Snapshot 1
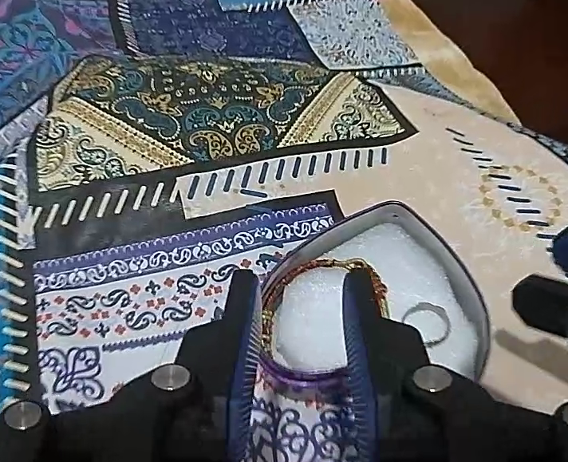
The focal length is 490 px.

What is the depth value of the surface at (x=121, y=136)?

The range from the camera to the surface at (x=121, y=136) is 27.3 cm.

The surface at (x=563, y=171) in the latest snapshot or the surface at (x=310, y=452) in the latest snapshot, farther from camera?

Out of the surface at (x=563, y=171) in the latest snapshot and the surface at (x=310, y=452) in the latest snapshot, the one further from the camera is the surface at (x=563, y=171) in the latest snapshot.

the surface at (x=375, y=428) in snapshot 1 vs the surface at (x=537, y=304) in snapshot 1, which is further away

Looking at the surface at (x=375, y=428) in snapshot 1 and the surface at (x=537, y=304) in snapshot 1, the one further back is the surface at (x=537, y=304) in snapshot 1.

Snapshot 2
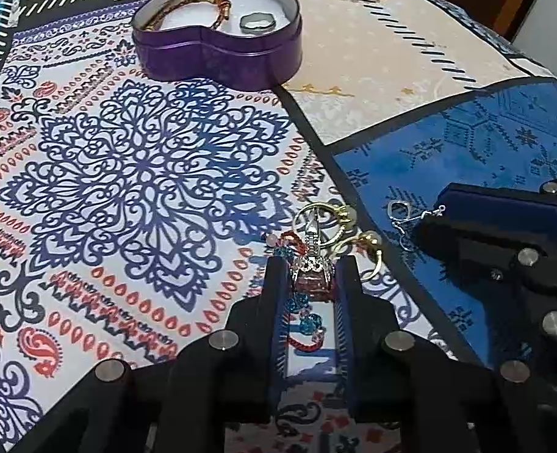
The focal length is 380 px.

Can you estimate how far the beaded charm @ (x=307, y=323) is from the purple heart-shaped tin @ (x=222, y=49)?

The purple heart-shaped tin @ (x=222, y=49) and the beaded charm @ (x=307, y=323) are 13.8 cm apart.

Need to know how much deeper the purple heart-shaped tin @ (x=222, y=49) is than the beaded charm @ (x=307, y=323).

The offset in depth of the purple heart-shaped tin @ (x=222, y=49) relative to the beaded charm @ (x=307, y=323) is 4.8 cm.

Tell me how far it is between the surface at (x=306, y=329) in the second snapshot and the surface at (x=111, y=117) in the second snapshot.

Going straight from the surface at (x=306, y=329) in the second snapshot to the surface at (x=111, y=117) in the second snapshot covers 14.6 cm.

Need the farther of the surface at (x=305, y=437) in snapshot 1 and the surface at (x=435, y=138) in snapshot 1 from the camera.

From the camera's viewpoint, the farther of the surface at (x=305, y=437) in snapshot 1 and the surface at (x=435, y=138) in snapshot 1 is the surface at (x=435, y=138) in snapshot 1.

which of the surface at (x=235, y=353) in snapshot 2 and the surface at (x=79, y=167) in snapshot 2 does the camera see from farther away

Seen from the camera, of the surface at (x=235, y=353) in snapshot 2 and the surface at (x=79, y=167) in snapshot 2 the further one is the surface at (x=79, y=167) in snapshot 2.

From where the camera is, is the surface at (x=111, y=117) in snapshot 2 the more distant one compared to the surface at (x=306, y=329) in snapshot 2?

Yes.

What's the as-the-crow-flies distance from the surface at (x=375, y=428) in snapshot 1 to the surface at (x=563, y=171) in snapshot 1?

distance from the surface at (x=375, y=428) in snapshot 1 to the surface at (x=563, y=171) in snapshot 1 is roughly 28.2 cm

